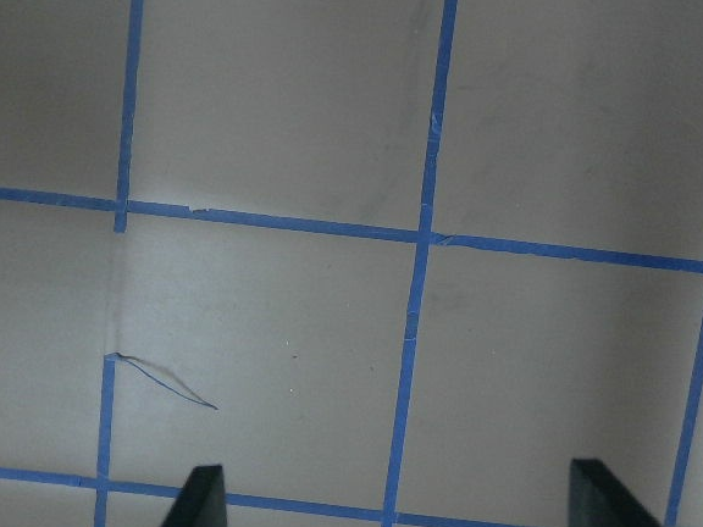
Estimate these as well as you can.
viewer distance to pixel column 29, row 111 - 45.6 centimeters
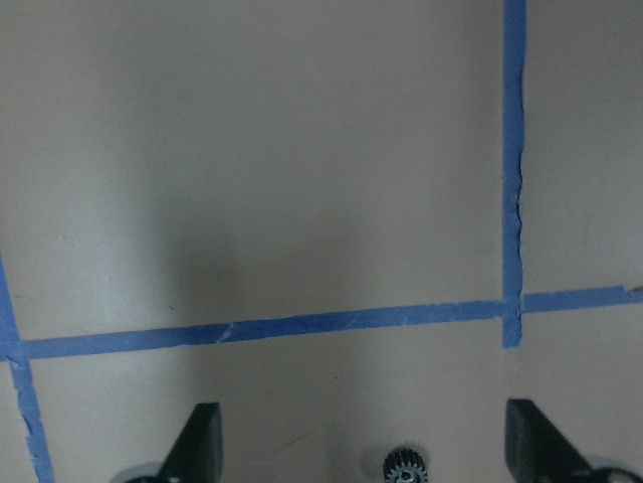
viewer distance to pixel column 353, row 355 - 23.0 centimeters
